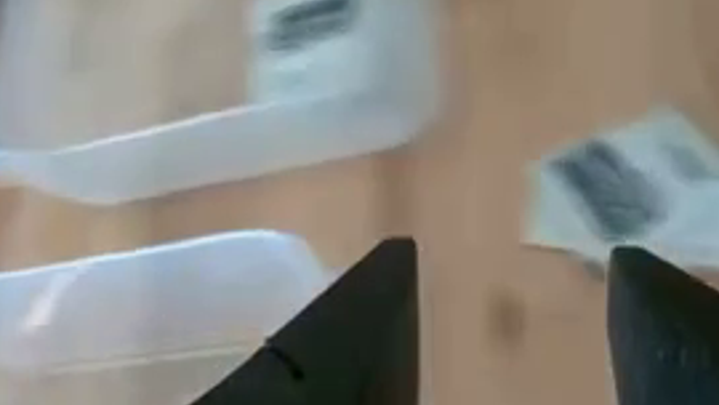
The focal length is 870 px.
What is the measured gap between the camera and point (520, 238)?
0.30 meters

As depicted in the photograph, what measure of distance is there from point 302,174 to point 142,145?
6.3 cm

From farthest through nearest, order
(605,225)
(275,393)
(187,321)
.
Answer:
(187,321) > (605,225) > (275,393)

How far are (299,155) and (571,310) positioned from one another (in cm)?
12.1

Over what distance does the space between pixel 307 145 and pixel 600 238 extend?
0.376 ft

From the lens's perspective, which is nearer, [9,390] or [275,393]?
[275,393]

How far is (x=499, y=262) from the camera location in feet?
0.98

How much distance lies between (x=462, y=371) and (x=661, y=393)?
0.682ft

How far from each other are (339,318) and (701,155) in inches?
8.91

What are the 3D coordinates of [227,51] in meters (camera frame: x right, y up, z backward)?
(-0.058, 0.068, -0.390)

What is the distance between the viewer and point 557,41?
12.59 inches

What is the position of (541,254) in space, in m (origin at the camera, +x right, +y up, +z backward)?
(0.063, -0.018, -0.292)

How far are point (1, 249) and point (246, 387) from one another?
366 millimetres

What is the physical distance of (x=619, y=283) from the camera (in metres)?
0.10

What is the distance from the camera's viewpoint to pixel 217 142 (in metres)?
0.32

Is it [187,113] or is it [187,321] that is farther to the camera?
[187,113]

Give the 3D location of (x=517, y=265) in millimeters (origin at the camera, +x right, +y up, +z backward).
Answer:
(55, -21, -295)

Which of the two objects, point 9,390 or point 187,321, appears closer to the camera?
point 187,321

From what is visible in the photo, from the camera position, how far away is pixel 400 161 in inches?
13.01

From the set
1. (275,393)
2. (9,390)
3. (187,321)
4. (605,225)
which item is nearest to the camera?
(275,393)

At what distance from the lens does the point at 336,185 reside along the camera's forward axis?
340mm

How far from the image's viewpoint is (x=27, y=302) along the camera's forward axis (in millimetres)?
312

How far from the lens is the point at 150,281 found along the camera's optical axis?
279mm
